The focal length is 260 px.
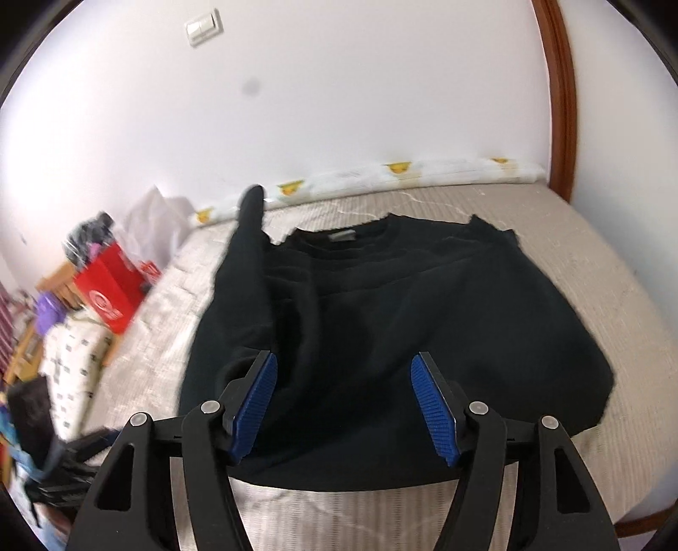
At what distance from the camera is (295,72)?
434 millimetres

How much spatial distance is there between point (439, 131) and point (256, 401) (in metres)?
0.65

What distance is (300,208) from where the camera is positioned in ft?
1.77

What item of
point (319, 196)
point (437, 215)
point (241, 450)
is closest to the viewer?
point (241, 450)

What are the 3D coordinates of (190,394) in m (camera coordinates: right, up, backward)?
(-0.109, -0.078, -0.161)

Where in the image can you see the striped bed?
[593,263]

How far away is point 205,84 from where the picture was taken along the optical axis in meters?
0.43

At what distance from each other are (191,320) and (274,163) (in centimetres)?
43.0

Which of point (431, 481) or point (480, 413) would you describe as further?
point (431, 481)

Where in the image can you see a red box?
(110, 293)

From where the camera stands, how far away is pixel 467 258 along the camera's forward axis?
0.26 meters

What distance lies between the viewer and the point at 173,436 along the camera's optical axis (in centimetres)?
5.9

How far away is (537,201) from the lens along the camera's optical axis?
0.40 metres

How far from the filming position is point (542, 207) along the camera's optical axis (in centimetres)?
37.8

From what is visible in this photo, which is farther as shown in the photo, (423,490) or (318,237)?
(318,237)

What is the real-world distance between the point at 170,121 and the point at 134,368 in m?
0.62

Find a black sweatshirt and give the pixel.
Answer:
(424, 305)

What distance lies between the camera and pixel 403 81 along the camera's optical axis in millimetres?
439

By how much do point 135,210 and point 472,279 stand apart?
30.85 inches

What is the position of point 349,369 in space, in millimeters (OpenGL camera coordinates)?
(10, -66, -209)
